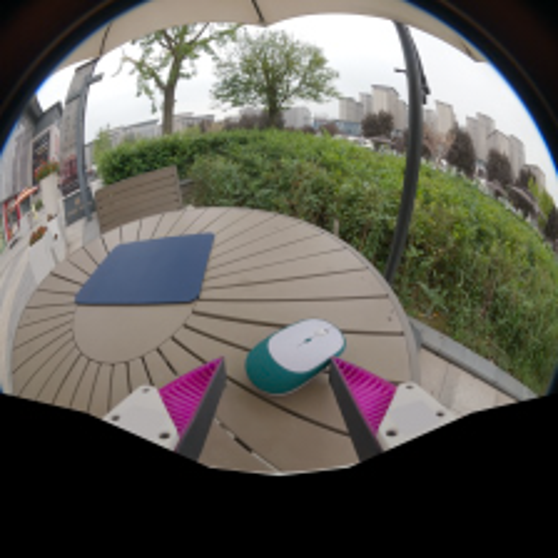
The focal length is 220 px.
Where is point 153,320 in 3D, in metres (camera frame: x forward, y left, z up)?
(0.243, 0.162, -0.054)

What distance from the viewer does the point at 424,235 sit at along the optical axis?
1153 mm

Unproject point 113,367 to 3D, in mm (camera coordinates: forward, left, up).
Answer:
(178, 192, -103)

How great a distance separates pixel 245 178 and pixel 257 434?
8.194 feet

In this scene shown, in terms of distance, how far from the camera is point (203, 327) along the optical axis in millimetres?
240

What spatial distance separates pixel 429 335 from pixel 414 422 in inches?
55.01

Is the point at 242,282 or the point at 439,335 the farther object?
the point at 439,335

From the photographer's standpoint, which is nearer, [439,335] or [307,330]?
[307,330]

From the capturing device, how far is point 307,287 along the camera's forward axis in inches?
11.95

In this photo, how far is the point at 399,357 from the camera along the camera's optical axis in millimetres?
205

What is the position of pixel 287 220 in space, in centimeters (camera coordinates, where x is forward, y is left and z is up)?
(50.6, -2.0, 13.7)

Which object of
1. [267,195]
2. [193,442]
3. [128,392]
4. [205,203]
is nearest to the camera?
[193,442]

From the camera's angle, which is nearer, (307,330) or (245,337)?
(307,330)

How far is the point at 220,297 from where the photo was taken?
284 mm

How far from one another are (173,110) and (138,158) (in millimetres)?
2233

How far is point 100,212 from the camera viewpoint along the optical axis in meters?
0.754

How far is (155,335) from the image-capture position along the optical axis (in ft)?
0.736

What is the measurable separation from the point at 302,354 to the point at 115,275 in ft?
1.164

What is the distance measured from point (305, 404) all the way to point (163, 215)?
612 mm

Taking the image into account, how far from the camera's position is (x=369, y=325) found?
246 mm

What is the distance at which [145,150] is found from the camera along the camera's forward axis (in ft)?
7.812

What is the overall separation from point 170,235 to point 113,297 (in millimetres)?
220

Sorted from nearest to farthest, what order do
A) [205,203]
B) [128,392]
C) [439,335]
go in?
[128,392]
[439,335]
[205,203]
